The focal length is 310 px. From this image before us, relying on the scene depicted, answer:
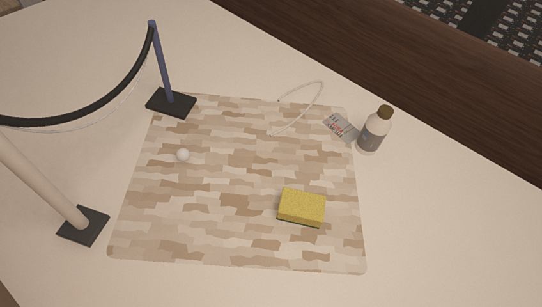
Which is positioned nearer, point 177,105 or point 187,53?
point 177,105

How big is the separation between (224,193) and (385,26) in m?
0.712

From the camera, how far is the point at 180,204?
1.966ft

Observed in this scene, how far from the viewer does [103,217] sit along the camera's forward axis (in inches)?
21.91

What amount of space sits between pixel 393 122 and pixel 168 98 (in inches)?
21.43

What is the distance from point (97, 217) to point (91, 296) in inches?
5.15

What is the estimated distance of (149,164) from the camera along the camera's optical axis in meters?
0.644

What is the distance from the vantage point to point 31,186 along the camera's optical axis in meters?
0.413

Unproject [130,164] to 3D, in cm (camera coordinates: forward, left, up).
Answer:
(64.0, 28.8, -2.3)

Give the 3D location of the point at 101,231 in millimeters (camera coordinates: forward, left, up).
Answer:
(555, 302, -138)

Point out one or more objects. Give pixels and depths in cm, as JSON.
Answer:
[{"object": "ball", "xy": [183, 155], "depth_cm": 63.4}, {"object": "bottle", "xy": [374, 130], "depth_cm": 63.9}, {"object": "sponge", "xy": [301, 208], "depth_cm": 57.8}]

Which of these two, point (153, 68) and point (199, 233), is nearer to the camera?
point (199, 233)

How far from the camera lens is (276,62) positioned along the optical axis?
863mm

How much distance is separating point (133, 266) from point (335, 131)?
1.650 ft

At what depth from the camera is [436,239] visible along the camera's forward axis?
0.606 meters

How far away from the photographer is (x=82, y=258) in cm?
52.9

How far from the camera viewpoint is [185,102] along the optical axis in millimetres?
731

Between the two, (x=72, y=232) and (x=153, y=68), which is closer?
(x=72, y=232)
